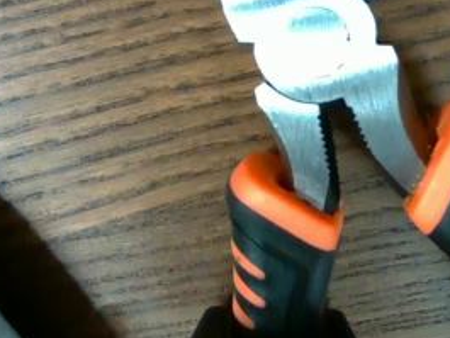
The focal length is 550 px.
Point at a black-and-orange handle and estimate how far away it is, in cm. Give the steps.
Pixel: (284, 233)
Opposite edges: (233, 296), (325, 296)
Apparent size = 325 - 233 = 92 px
Physical size ≈ 1.3 cm
Distance from the camera = focal length · physical size / apparent size = 550 · 1.3 / 92 = 7.8 cm
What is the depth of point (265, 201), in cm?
7.3
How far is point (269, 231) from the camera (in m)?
0.073
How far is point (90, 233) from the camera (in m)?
0.093
